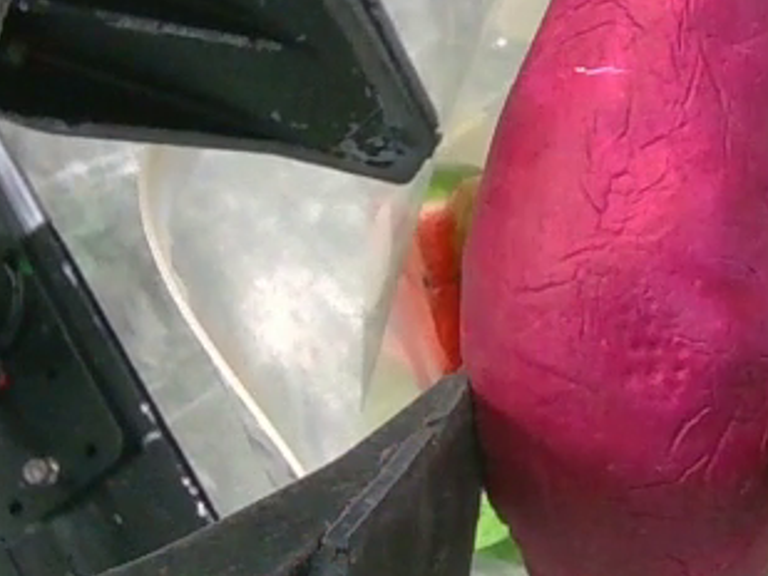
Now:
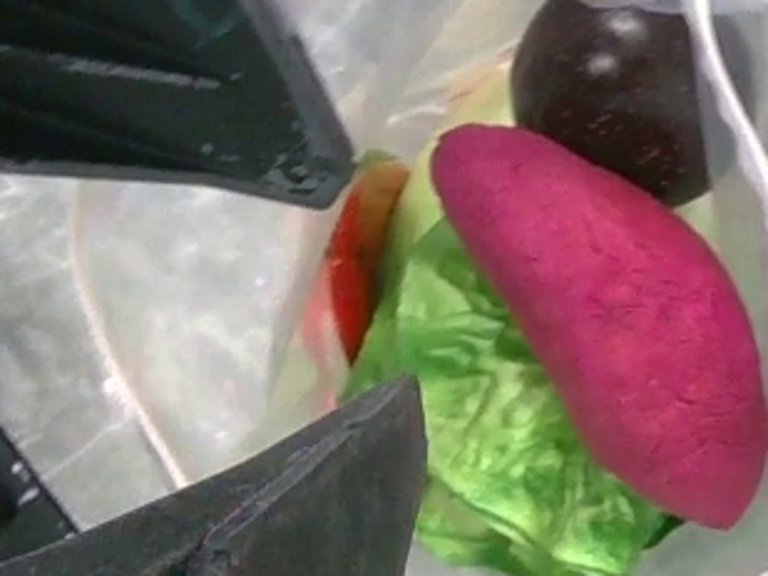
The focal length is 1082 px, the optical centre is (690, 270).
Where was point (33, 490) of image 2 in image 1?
[157, 431]
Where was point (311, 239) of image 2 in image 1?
[400, 214]
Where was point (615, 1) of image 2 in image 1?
moved
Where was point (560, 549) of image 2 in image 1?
moved
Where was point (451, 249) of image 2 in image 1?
moved
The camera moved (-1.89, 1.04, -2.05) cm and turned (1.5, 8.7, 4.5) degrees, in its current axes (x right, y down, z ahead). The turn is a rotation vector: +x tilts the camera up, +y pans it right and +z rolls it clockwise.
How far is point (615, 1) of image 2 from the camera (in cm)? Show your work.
In image 1: it moved, so can't triangulate
Estimated depth ≈ 25.7 cm
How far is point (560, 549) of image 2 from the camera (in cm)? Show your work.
In image 1: it moved, so can't triangulate
Estimated depth ≈ 27.5 cm
